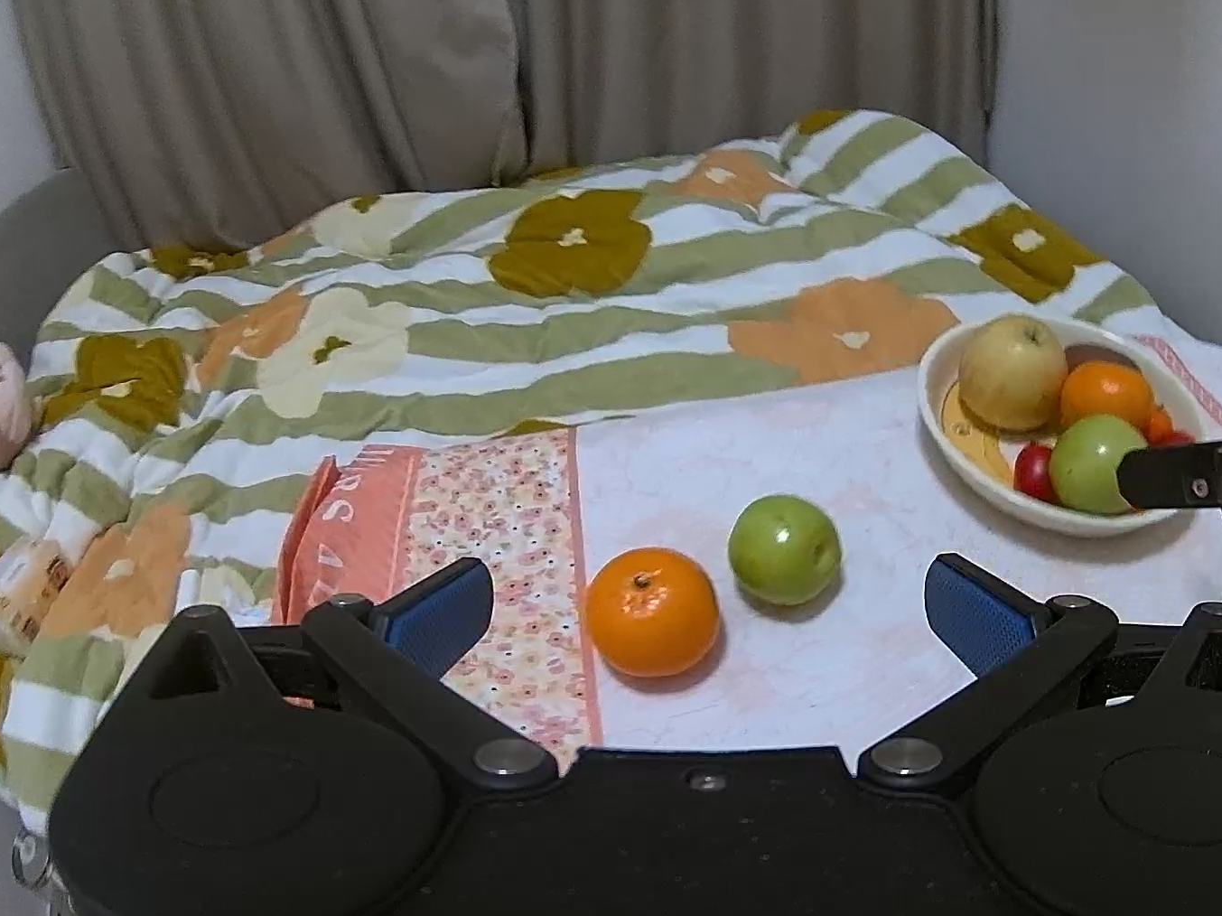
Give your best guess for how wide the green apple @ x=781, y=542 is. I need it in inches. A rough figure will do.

Around 2 in across.

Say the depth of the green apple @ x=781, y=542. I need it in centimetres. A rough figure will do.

About 30 cm.

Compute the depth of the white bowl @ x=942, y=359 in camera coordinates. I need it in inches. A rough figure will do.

17 in, roughly.

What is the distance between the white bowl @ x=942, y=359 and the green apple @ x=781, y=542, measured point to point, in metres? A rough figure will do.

About 0.19 m.

